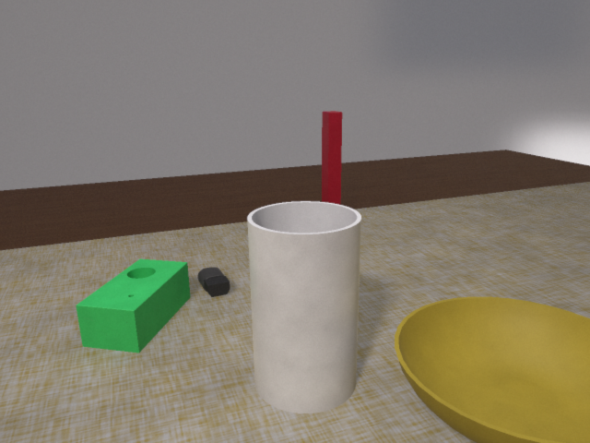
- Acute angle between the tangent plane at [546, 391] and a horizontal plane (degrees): 1 deg
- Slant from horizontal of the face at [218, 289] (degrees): 90 deg
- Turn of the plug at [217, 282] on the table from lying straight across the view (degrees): 66 deg
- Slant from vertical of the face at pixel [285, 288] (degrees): 0 deg
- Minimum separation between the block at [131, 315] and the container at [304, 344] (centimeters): 10.4 cm
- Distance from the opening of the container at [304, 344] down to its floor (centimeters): 12.4 cm
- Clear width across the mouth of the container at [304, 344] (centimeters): 7.1 cm
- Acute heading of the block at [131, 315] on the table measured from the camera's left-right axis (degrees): 78 deg
